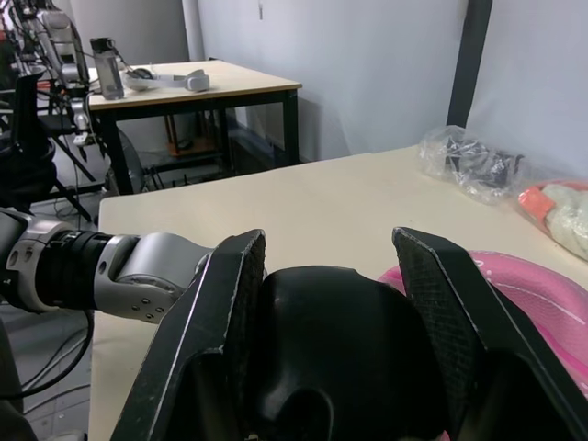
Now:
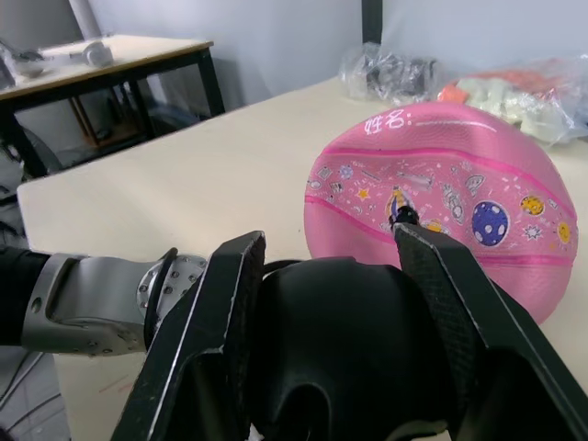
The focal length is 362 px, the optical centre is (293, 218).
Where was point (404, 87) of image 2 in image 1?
[484, 178]
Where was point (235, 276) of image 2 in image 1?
on the gripper
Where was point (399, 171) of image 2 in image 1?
hidden
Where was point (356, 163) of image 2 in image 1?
hidden
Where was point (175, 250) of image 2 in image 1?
hidden
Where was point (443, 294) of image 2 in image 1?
on the gripper
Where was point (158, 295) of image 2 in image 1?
hidden
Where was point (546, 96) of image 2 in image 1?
out of view
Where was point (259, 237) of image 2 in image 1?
on the gripper
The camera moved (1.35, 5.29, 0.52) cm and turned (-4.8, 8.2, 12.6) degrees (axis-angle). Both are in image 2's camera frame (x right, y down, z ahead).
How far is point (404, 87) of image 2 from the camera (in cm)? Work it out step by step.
Same point in image 1: (484, 178)
Lens distortion: small
Corrected for the turn = (484, 178) rotated by (4.8, -8.2, -12.6) degrees = (409, 117)
Disparity in y = 117 - 87 = 30 px
Pixels from centre = 117 - 218 = -101 px
Depth = (focal length * move down - pixels from centre * move ahead) / disparity = (362 * 5.29 - (-101) * 0.52) / 30 = (1914.98 - (-52.52)) / 30 = 1967.5 / 30 = 65.6 cm
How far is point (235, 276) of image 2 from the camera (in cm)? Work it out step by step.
Same point in image 1: it moves with the camera, so can't triangulate
Estimated depth ~ 7.0 cm
